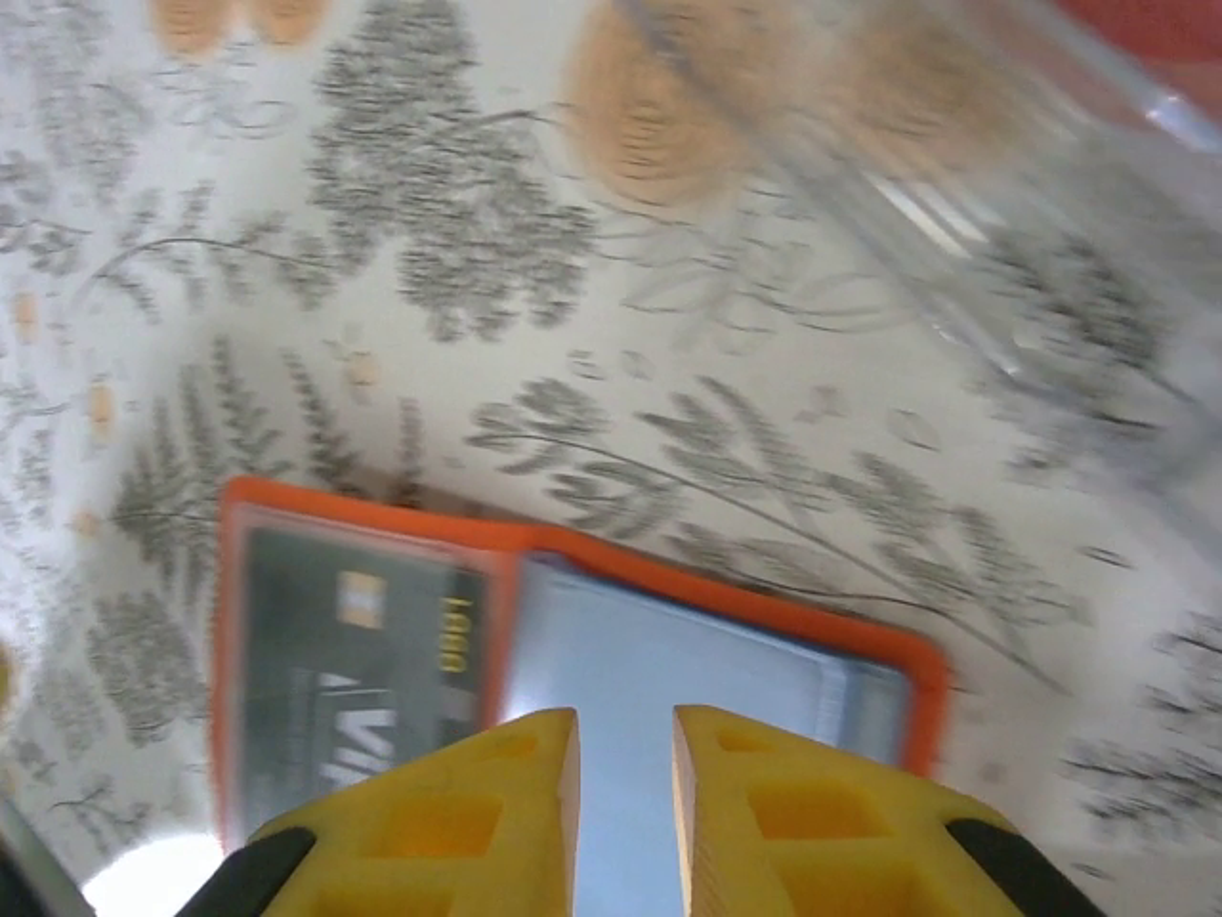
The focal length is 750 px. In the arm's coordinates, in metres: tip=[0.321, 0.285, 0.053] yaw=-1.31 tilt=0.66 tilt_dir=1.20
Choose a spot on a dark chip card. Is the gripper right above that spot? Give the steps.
Dark chip card: at (363, 667)
Spot straight below the gripper: (732, 663)
Error right in the image ≈ -0.074 m
Error up in the image ≈ -0.009 m
Image right, in the arm's axes = (cos(yaw), sin(yaw)) = (cos(-1.31), sin(-1.31)) = (0.258, -0.966)
Image up, in the arm's axes = (-sin(yaw), cos(yaw)) = (0.966, 0.258)
Move = error right * image right + error up * image up = -0.074 * (0.258, -0.966) + (-0.009) * (0.966, 0.258) = (-0.028, 0.069) m
Target = tip + move = (0.321, 0.285) + (-0.028, 0.069) = (0.293, 0.354) m
Distance to move = sqrt((-0.028)^2 + 0.069^2) = 0.074 m
Lined up (within 0.02 m)? 0.074 >= 0.02, so no
